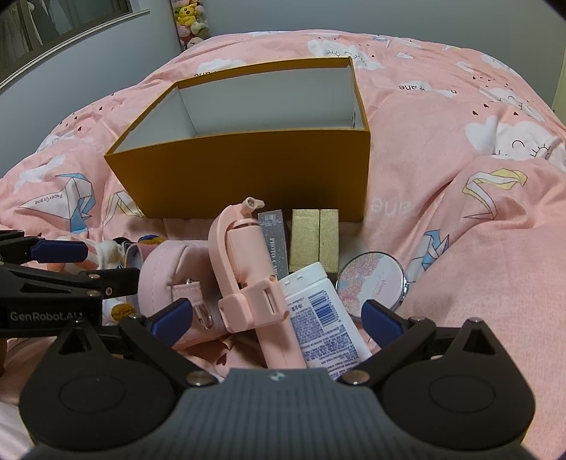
Estimate how far from the lens pixel column 361, row 252 is. Report lengths in inches. Tell me briefly.
Answer: About 10.5in from the camera.
Straight-line distance, pixel column 361, row 252 to pixel column 102, row 223? Report lengths in inches. Tell me briefly.
Answer: That's roughly 14.1in.
If I'm looking through this camera, how far away is pixel column 111, row 77? Report lengths in inches. Tell me briefly.
Answer: 48.8in or so.
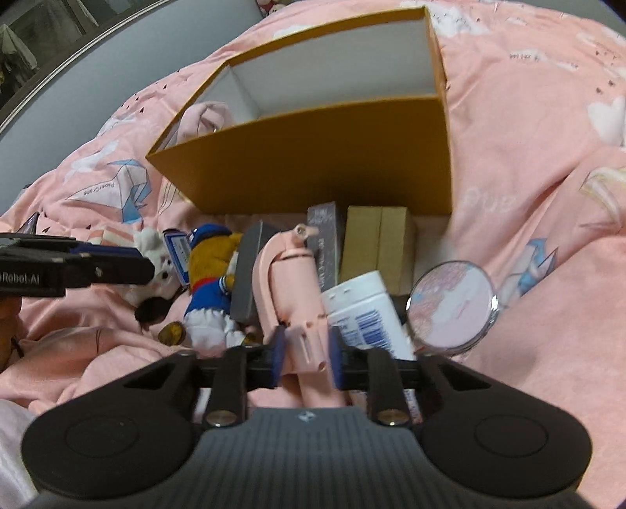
Estimate how far from the lens pixel column 328, row 67 is. Report lengths in inches. Tell me briefly.
Answer: About 13.2in from the camera.
Straight-line distance, pixel column 252, row 203 to pixel column 312, row 224? Report lengths in inches. Tell me briefly.
Answer: That's roughly 4.3in.
If I'm looking through this camera, how far away is pixel column 252, row 203? Report lengths in inches. Tell me briefly.
Answer: 12.0in or so.
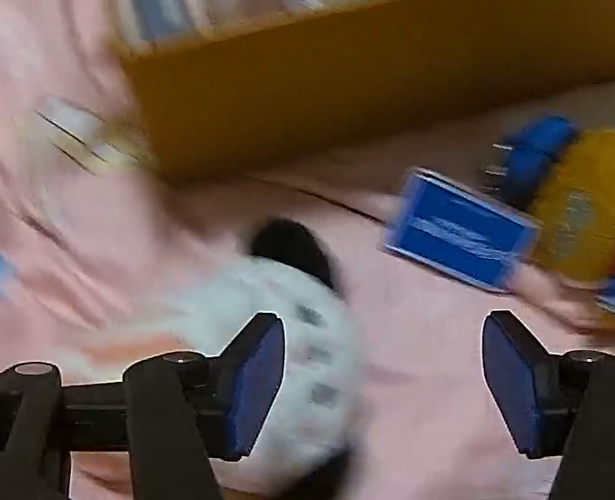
Estimate how far from the lens pixel column 523, row 236 is. Report lengths in inches. Tell me briefly.
Answer: About 11.2in from the camera.
Straight-line distance, pixel column 89, row 176 to pixel column 258, row 201? Report lengths in inches. Tell me briefly.
Answer: That's roughly 3.1in.
If I'm looking through this camera, how far away is pixel column 547, row 335? Report lengths in inches. Tell me briefly.
Answer: 11.4in or so.
